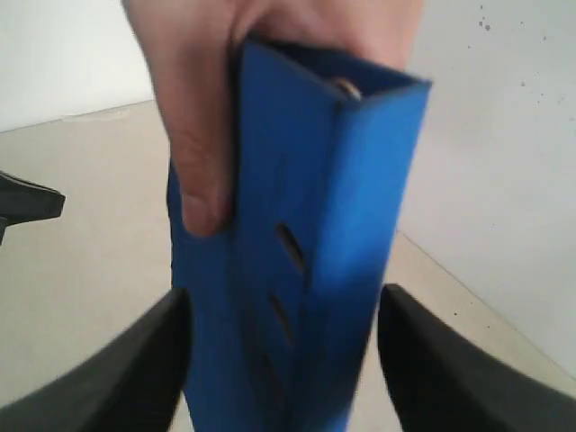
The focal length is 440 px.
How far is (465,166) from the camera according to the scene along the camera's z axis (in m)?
0.569

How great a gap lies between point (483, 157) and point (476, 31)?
0.147 m

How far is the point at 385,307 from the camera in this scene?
0.113 metres

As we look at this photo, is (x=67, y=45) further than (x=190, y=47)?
Yes

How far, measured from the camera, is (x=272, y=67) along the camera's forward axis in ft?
0.270

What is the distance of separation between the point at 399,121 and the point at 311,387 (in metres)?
0.061

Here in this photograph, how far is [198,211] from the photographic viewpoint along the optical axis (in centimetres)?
11.0

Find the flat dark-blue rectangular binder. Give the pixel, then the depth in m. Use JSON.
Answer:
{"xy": [306, 226], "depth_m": 0.081}

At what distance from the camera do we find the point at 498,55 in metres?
0.495

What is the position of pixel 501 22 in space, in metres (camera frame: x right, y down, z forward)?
(0.231, -0.190, 0.482)

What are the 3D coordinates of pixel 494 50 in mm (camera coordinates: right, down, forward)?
(231, -164, 498)

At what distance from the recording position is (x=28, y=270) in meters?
0.573

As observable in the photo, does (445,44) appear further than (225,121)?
Yes

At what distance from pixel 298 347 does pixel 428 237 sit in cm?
60.3

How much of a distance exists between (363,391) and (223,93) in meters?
0.476

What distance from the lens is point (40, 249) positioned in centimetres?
60.1

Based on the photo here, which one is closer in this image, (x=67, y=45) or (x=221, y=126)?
(x=221, y=126)

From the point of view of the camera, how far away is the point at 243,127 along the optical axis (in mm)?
99
